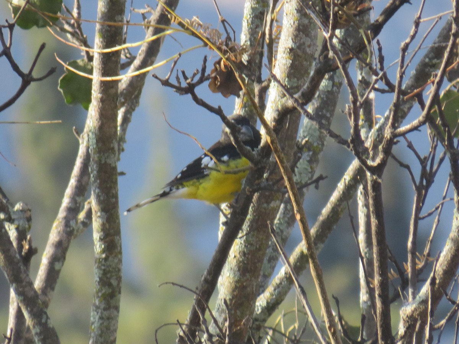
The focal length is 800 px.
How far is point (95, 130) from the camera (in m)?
0.760
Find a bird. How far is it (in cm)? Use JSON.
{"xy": [209, 171], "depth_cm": 105.8}
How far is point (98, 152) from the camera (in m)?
0.761
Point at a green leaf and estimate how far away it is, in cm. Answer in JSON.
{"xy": [77, 84], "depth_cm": 81.1}
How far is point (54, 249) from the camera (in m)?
0.854
